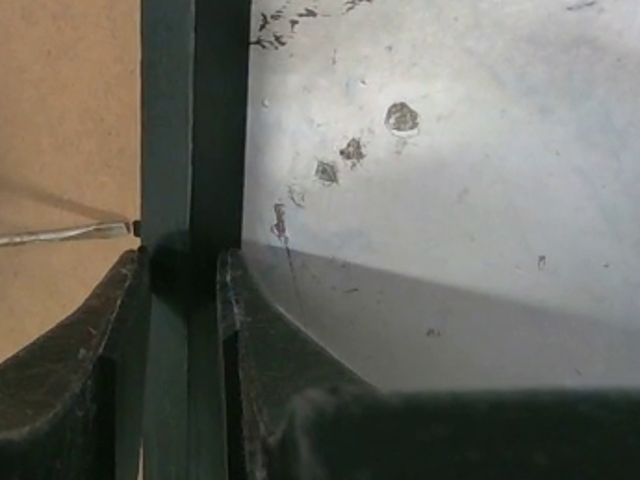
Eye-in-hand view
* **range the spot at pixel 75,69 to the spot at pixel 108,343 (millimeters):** 85
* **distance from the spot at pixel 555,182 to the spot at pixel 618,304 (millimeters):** 19
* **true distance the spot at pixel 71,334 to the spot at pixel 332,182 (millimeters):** 57
